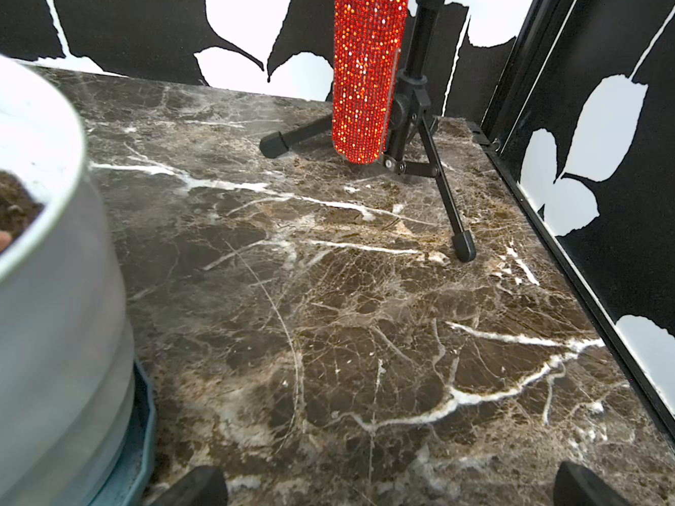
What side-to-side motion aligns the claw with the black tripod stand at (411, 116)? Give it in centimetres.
right 1.8
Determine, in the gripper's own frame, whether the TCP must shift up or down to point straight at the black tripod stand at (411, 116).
up
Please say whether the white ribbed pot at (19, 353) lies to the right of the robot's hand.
No.
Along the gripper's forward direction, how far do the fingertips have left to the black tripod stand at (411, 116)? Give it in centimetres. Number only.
22.0
